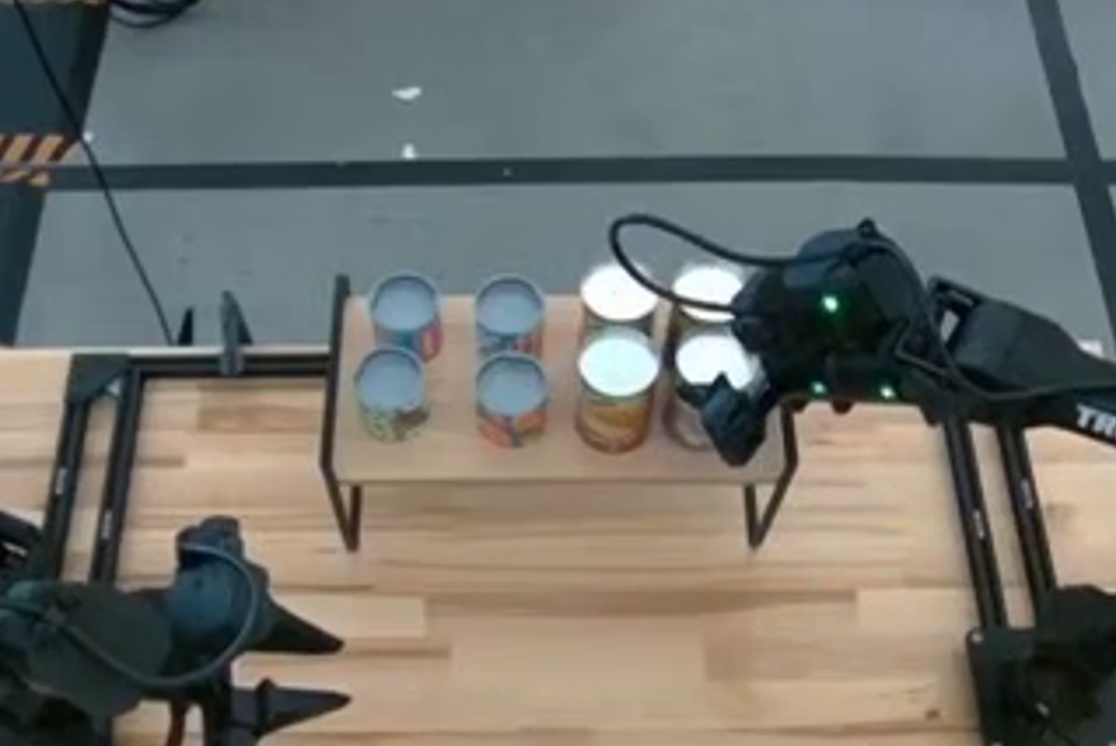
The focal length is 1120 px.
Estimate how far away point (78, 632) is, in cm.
53.0
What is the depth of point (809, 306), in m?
0.817
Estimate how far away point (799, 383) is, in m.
0.829
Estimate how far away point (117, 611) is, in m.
0.541
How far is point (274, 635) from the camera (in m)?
0.706
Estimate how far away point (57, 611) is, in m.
0.528
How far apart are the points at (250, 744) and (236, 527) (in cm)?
14.9
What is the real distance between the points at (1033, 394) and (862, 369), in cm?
11.9
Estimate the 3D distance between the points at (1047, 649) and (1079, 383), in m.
0.297
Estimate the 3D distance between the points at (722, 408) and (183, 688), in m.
0.423
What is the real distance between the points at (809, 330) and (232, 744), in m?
0.495
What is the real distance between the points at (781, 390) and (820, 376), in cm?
4.4
